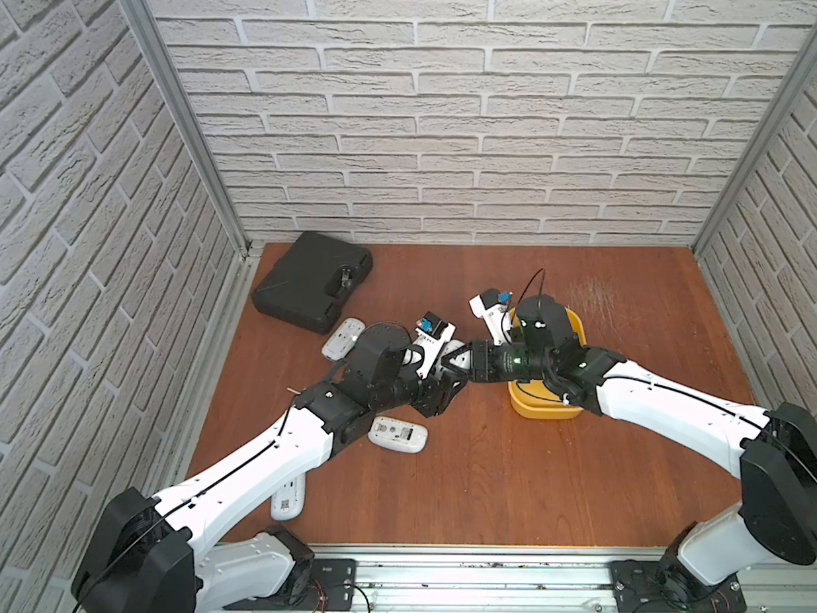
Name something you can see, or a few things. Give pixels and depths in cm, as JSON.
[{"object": "aluminium base rail", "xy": [496, 600], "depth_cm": 75.2}, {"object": "black carrying case", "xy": [307, 286], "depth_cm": 107.0}, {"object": "white mouse", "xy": [289, 504], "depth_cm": 81.5}]
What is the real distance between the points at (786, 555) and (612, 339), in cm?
61.0
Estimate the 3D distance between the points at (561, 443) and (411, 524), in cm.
31.5
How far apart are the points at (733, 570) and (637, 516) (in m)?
0.26
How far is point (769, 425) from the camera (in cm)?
47.6
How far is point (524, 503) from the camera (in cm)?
84.0
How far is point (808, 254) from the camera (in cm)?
89.4
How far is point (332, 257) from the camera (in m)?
1.13
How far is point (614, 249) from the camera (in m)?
1.24
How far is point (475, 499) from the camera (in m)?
0.84
